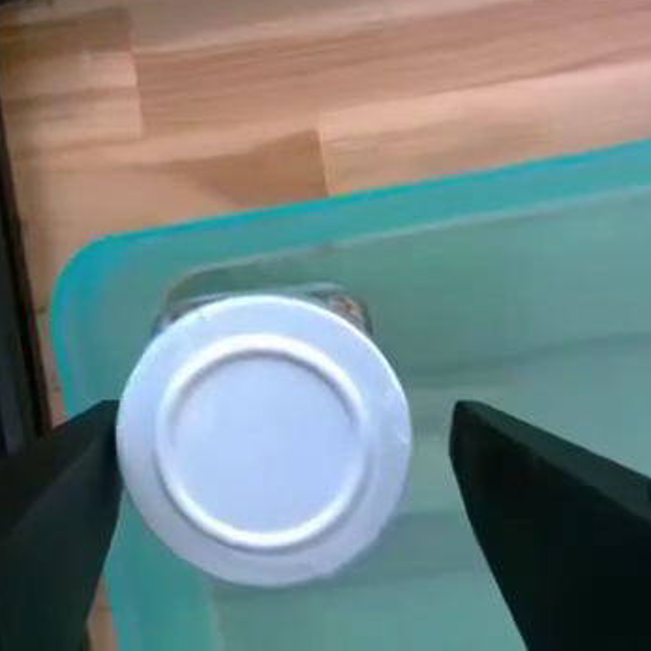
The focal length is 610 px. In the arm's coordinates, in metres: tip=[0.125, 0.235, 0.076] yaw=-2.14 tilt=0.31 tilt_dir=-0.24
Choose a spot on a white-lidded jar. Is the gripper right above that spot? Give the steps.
White-lidded jar: pixel (261, 438)
Going straight down, the gripper lands at: (294, 425)
Offset right in the picture ≈ -0.004 m
Offset up in the picture ≈ 0.002 m
Picture right, in the arm's axes = (cos(yaw), sin(yaw)) = (cos(-2.14), sin(-2.14)) = (-0.539, -0.842)
Picture up, in the arm's axes = (-sin(yaw), cos(yaw)) = (0.842, -0.539)
Move = offset right × picture right + offset up × picture up = -0.004 × (-0.539, -0.842) + 0.002 × (0.842, -0.539) = (0.004, 0.002) m
Goal = tip + move = (0.125, 0.235) + (0.004, 0.002) = (0.129, 0.237) m
Distance to move = √(0.004² + 0.002²) = 0.004 m
Lined up (within 0.02 m)? 0.004 < 0.02, so yes
